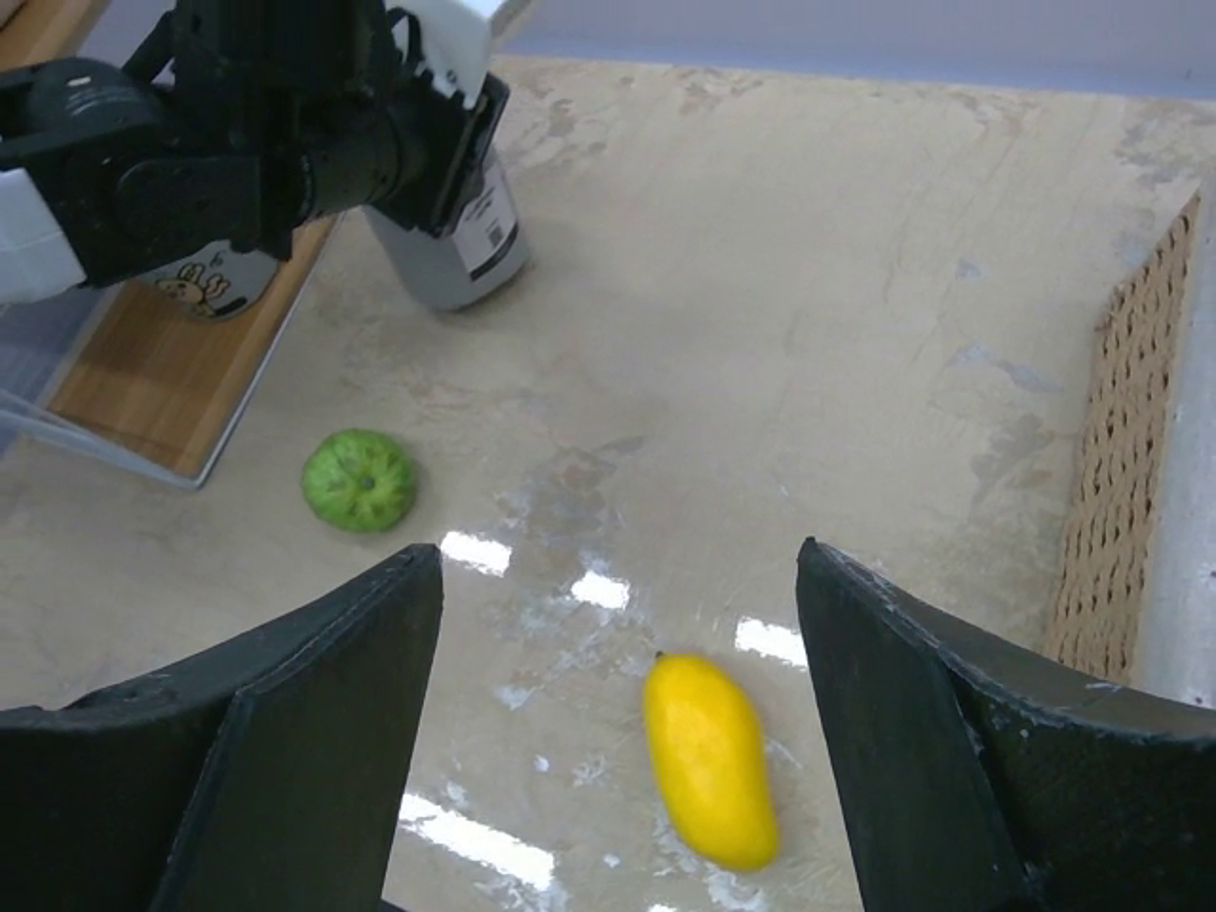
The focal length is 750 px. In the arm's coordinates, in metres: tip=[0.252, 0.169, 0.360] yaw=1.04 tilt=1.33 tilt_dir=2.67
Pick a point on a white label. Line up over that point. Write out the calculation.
White label: at (491, 213)
Going straight down, the gripper lands at: (739, 726)
Error right in the picture ≈ -0.150 m
Error up in the picture ≈ 0.346 m
Picture right, in the arm's axes = (cos(yaw), sin(yaw)) = (cos(1.04), sin(1.04)) = (0.506, 0.862)
Picture up, in the arm's axes = (-sin(yaw), cos(yaw)) = (-0.862, 0.506)
Move = error right × picture right + error up × picture up = -0.150 × (0.506, 0.862) + 0.346 × (-0.862, 0.506) = (-0.374, 0.046) m
Target = tip + move = (0.252, 0.169) + (-0.374, 0.046) = (-0.122, 0.215) m
Distance to move = √((-0.374)² + 0.046²) = 0.377 m
Already lined up (within 0.02 m)? 0.377 ≥ 0.02, so no
